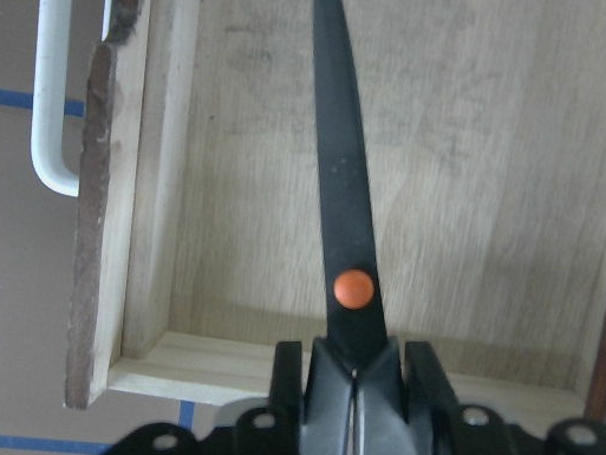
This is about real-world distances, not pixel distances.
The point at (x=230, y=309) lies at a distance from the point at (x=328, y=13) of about 0.161 m.
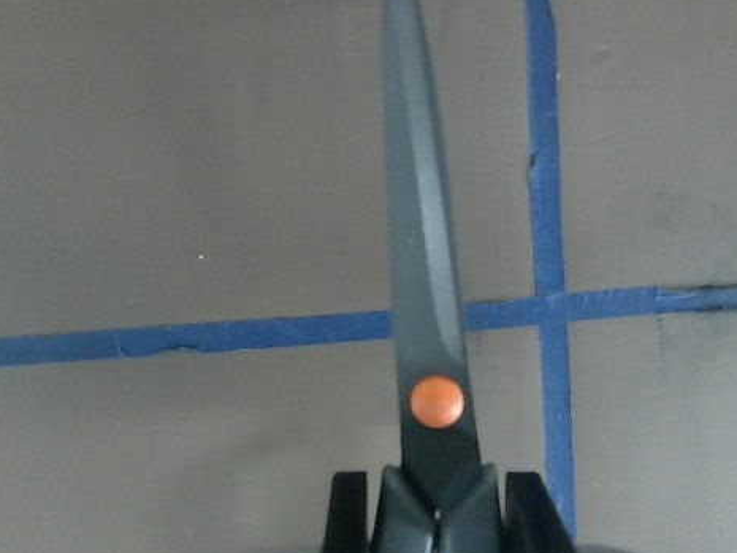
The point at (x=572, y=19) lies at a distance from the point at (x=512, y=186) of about 0.056 m.
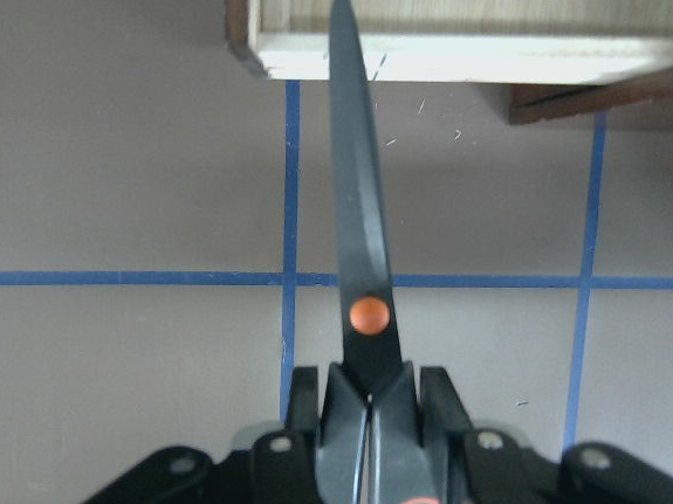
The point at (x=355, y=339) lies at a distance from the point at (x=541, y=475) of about 0.057 m.
